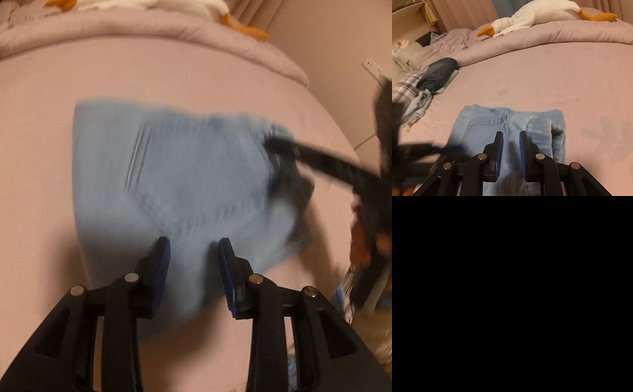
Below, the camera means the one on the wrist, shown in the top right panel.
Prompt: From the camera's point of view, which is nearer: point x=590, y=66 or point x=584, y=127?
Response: point x=584, y=127

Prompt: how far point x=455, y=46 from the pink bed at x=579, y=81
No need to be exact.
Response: roughly 996 mm

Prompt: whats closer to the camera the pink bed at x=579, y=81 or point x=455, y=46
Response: the pink bed at x=579, y=81

